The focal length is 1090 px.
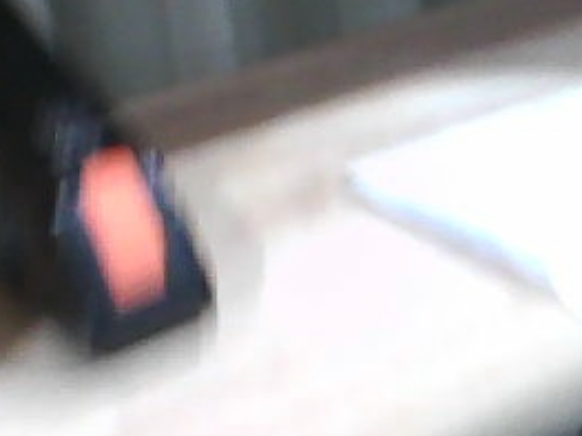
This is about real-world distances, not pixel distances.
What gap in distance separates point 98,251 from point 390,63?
0.862ft

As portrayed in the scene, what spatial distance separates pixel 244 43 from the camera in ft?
2.05

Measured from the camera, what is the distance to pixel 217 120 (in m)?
0.48

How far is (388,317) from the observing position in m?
0.30

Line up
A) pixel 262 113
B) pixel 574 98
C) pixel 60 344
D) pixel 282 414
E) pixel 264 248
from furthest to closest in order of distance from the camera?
pixel 262 113, pixel 574 98, pixel 264 248, pixel 60 344, pixel 282 414

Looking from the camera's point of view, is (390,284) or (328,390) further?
(390,284)

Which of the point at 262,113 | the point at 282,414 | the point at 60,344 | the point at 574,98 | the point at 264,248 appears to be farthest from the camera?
the point at 262,113

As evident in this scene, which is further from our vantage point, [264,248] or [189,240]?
[264,248]

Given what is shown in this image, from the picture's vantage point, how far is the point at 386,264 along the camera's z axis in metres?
0.33

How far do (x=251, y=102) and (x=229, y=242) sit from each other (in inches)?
5.61

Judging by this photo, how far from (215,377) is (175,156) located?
0.554 feet

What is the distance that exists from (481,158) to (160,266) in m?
0.15

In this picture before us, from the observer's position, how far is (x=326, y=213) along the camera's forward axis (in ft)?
1.22

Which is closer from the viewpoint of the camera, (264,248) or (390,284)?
(390,284)

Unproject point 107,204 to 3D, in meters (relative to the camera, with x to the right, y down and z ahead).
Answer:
(-0.049, -0.004, 0.290)

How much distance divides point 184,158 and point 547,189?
5.87 inches

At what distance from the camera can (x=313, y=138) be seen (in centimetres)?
43.9

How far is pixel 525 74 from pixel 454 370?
0.747ft

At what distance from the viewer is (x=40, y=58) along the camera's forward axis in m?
0.34

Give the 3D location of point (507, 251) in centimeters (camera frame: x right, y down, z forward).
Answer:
(6.4, 1.0, 32.5)

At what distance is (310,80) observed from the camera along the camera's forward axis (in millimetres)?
508

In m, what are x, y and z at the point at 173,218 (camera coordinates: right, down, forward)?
(-0.032, 0.000, 0.294)

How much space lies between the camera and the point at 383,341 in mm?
293
